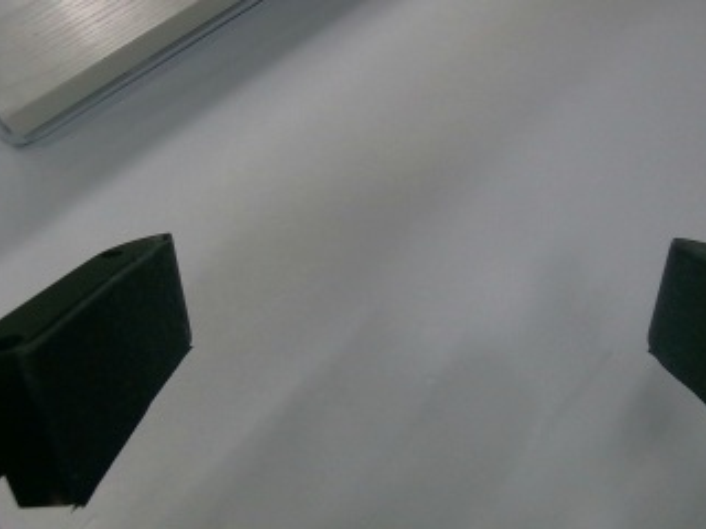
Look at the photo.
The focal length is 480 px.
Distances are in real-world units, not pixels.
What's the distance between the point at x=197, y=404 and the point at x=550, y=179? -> About 0.13 m, straight-line.
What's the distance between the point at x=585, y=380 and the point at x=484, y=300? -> About 0.03 m, straight-line.
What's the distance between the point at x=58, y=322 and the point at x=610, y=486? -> About 0.12 m, straight-line.
